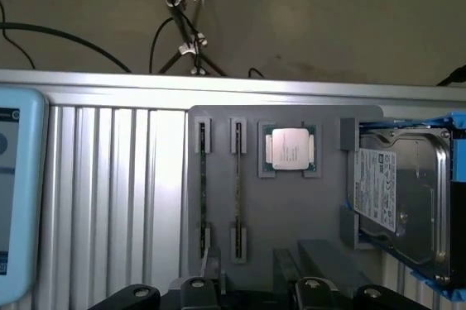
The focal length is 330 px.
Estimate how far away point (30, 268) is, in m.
0.318
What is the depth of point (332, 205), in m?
0.346
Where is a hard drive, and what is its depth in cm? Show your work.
Pixel: (416, 213)
Edges: (415, 126), (415, 269)
Apparent size = 269 − 126 = 143 px
Physical size ≈ 10.1 cm
Distance = focal length × physical size / apparent size = 330 × 10.1 / 143 = 23.3 cm
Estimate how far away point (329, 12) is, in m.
1.203
